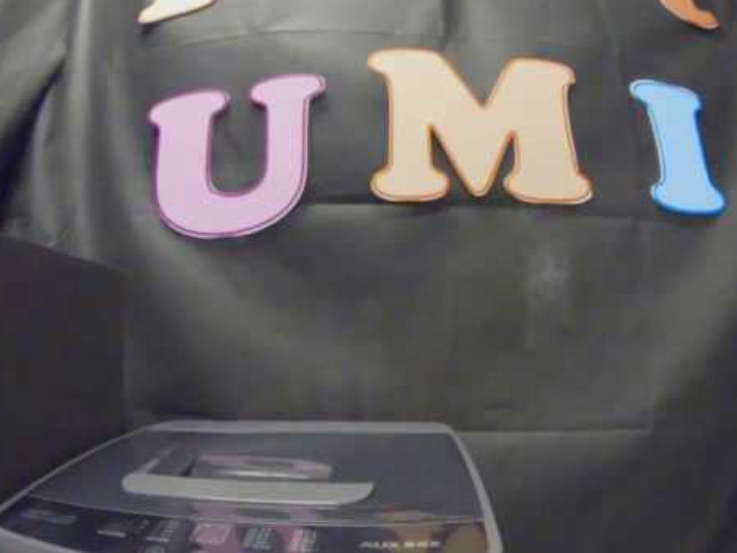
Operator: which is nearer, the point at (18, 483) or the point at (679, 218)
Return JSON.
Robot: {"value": "point at (18, 483)"}
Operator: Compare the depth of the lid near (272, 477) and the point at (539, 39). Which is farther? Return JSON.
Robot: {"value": "point at (539, 39)"}
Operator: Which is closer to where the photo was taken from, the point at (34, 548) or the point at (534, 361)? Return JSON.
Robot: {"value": "point at (34, 548)"}
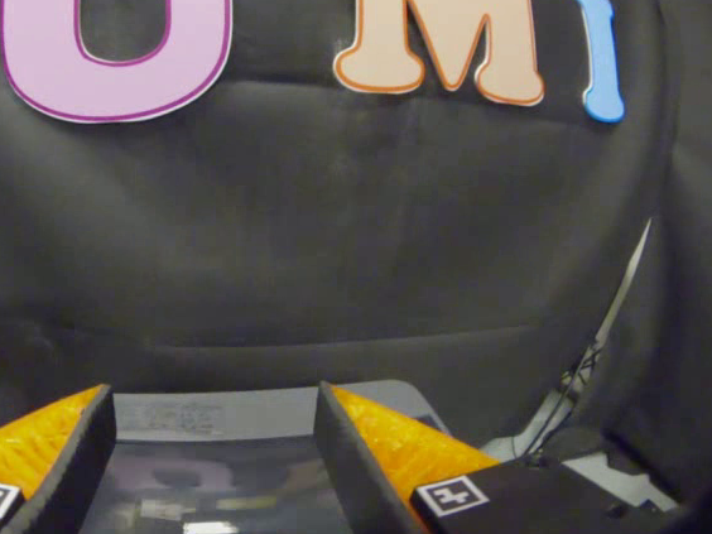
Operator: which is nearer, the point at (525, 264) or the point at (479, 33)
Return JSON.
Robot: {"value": "point at (479, 33)"}
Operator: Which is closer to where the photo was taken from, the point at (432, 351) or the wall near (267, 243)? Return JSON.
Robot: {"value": "wall near (267, 243)"}
